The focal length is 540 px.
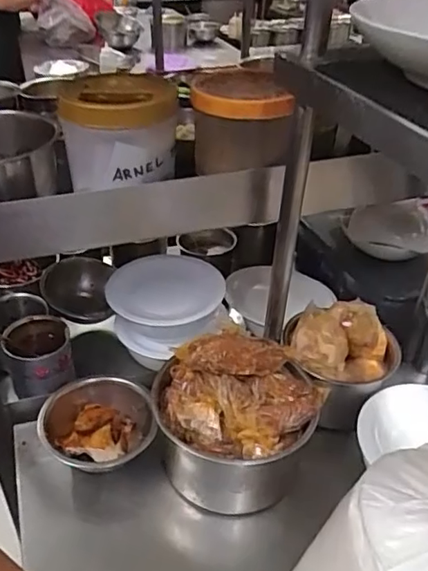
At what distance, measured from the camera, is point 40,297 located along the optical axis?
2.996 ft

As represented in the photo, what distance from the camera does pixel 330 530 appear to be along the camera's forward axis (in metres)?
0.526

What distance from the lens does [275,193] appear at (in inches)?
26.29

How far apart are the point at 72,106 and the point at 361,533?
50.3 centimetres

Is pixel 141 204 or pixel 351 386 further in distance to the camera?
pixel 351 386

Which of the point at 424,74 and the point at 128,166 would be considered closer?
the point at 424,74

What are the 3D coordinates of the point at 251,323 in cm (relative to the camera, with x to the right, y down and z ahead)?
(6.0, 6.4, 90.0)

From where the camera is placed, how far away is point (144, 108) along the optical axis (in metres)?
0.579

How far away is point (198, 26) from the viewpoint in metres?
2.605

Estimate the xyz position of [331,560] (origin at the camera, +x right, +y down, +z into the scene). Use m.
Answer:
(0.111, 0.262, 0.523)

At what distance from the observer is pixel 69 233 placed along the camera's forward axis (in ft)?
2.070

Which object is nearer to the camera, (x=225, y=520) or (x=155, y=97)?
(x=155, y=97)

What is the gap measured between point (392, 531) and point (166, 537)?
332 millimetres

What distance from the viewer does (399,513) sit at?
0.434 meters

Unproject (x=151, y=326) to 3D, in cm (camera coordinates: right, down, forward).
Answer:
(-9.7, 6.3, 81.4)

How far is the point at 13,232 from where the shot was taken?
0.611 meters

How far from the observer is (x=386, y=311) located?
0.920 metres

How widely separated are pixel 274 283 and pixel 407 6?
0.370 meters

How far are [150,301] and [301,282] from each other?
12.79 inches

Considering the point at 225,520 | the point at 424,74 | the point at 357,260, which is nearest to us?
the point at 424,74

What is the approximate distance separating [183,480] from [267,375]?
164 millimetres

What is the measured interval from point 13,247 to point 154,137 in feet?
0.683

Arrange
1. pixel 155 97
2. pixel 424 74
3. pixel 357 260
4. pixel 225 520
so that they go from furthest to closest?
pixel 357 260, pixel 225 520, pixel 155 97, pixel 424 74
